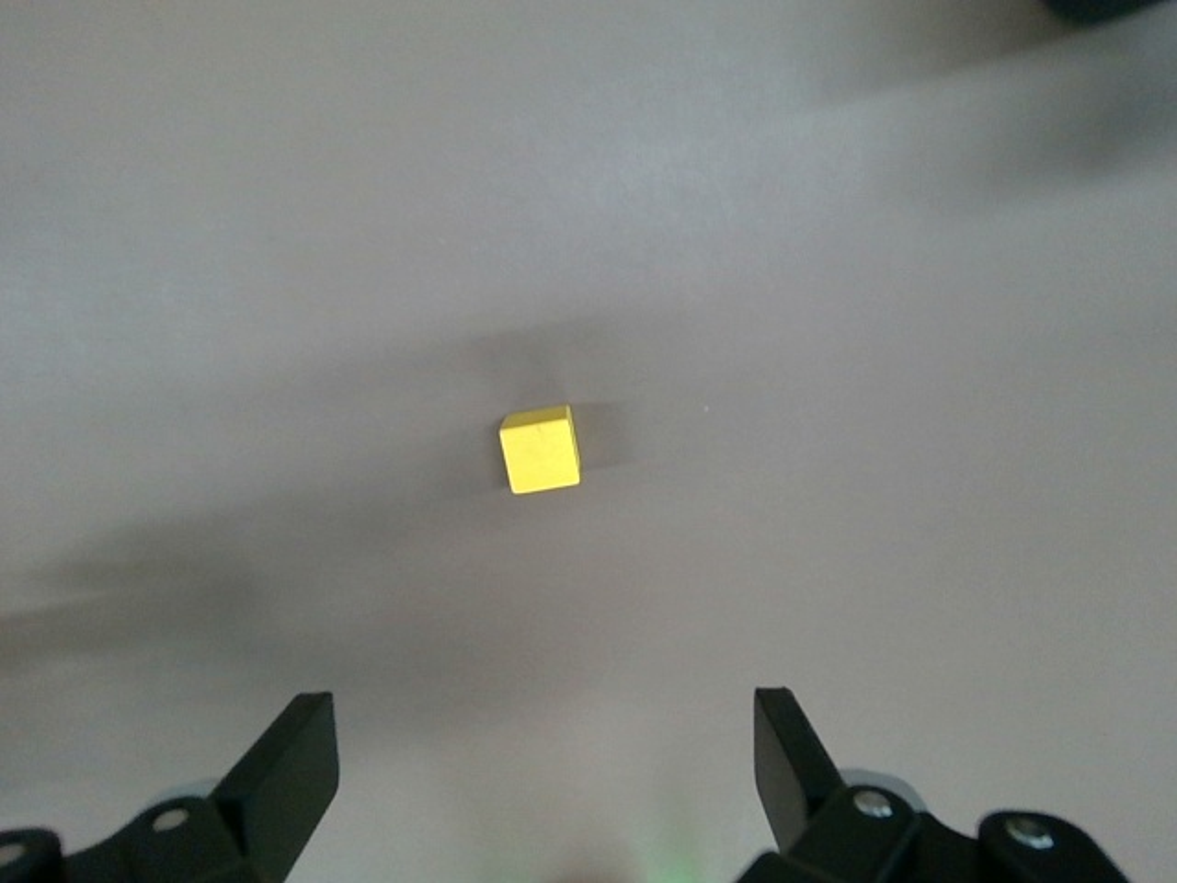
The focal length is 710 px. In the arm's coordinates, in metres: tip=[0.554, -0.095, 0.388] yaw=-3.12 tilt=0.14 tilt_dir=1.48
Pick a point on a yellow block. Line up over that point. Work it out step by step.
Yellow block: pixel (541, 455)
Where the gripper would land: (581, 392)
Error right in the image ~ -0.028 m
Error up in the image ~ -0.035 m
Image right, in the arm's axes = (cos(yaw), sin(yaw)) = (cos(-3.12), sin(-3.12)) = (-1.000, -0.022)
Image up, in the arm's axes = (-sin(yaw), cos(yaw)) = (0.022, -1.000)
Move = error right * image right + error up * image up = -0.028 * (-1.000, -0.022) + (-0.035) * (0.022, -1.000) = (0.027, 0.036) m
Goal = tip + move = (0.554, -0.095) + (0.027, 0.036) = (0.581, -0.059) m
Length of the move = sqrt(0.027**2 + 0.036**2) = 0.045 m
Lined up before moving (within 0.02 m)? 0.045 >= 0.02, so no
